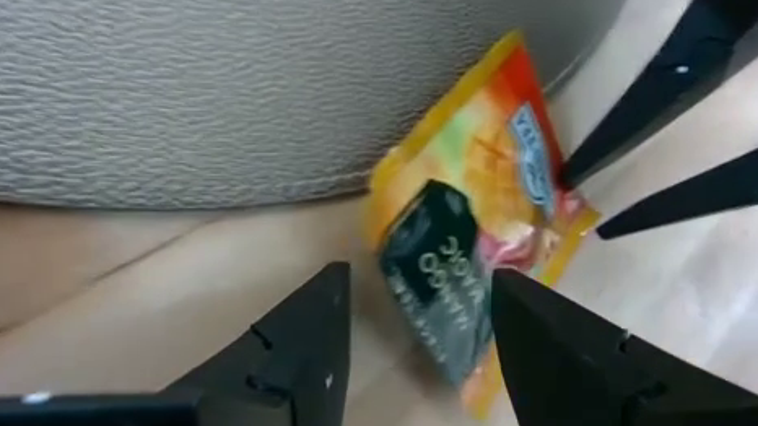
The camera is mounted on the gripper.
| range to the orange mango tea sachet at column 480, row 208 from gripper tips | 3 centimeters. |
